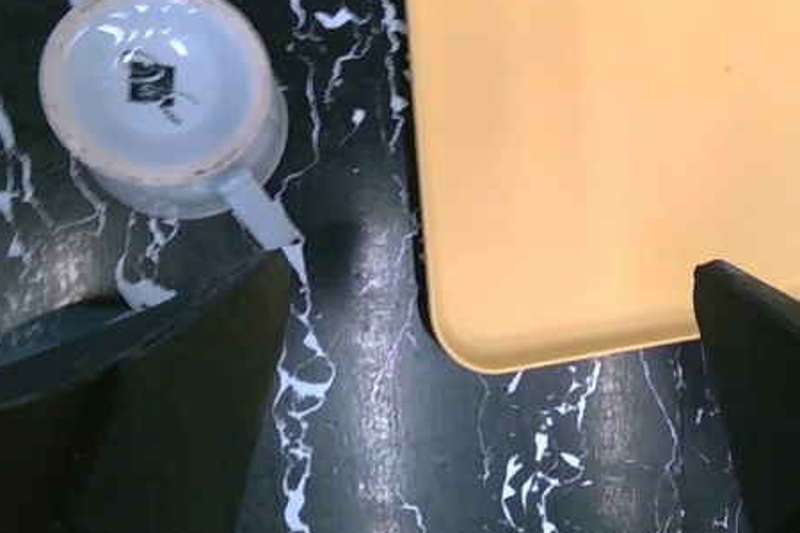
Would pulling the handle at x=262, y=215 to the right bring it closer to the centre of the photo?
Yes.
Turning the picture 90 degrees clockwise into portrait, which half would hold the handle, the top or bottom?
Top.
